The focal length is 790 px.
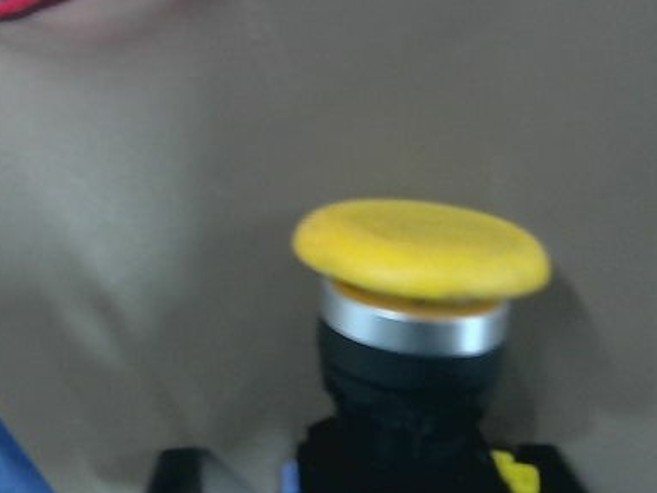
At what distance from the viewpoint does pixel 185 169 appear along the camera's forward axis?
0.14 meters

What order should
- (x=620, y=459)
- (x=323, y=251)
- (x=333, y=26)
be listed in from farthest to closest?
(x=620, y=459) → (x=333, y=26) → (x=323, y=251)

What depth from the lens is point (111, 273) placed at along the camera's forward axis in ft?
0.47

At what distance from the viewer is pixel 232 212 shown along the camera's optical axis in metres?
0.14

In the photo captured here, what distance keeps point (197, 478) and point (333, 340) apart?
4.7cm

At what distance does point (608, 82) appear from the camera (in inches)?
5.54

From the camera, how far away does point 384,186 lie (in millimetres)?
142

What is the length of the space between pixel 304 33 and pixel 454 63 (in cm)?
2.7

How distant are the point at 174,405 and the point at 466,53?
0.08m

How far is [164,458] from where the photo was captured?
0.15 metres

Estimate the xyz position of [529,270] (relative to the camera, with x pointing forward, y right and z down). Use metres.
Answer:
(0.115, 0.029, 0.003)

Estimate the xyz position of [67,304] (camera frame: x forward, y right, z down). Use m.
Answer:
(0.143, -0.047, 0.011)

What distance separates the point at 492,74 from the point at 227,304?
0.06m

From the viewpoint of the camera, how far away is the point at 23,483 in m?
0.15

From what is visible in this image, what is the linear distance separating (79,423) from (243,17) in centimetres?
8.0

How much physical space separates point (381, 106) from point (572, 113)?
34mm

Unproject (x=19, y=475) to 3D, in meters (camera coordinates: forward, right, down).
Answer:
(0.149, -0.058, 0.043)

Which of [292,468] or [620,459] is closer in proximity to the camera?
[292,468]

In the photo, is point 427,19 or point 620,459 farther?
point 620,459

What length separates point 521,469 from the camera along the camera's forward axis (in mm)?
136

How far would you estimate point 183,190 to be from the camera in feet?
0.46

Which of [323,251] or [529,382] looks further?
[529,382]

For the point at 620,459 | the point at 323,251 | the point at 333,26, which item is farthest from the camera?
the point at 620,459
